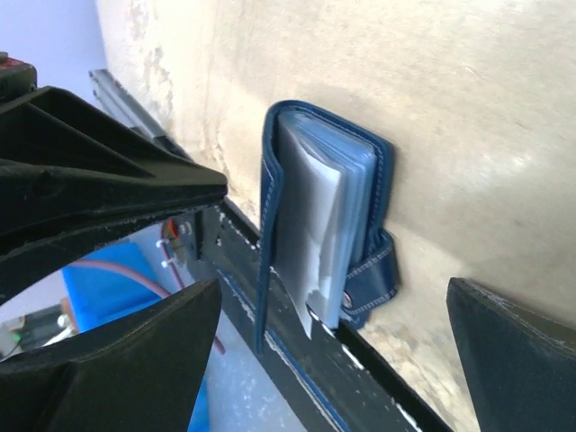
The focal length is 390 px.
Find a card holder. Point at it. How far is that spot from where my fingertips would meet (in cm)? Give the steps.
Where the fingertips would meet: at (331, 290), depth ≈ 14.8 cm
Card holder: at (304, 130), depth ≈ 17.6 cm
Forward = object depth − fingertip depth = 17.6 − 14.8 = 2.8 cm
Right of the fingertips ≈ -1.3 cm
Down from the fingertips ≈ -6.7 cm
Total distance = √(forward² + right² + down²) = √(2.8² + (-1.3)² + (-6.7)²) = 7.4 cm
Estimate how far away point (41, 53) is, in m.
0.531
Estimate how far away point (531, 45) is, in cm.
11.0
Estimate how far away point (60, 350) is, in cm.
7.5
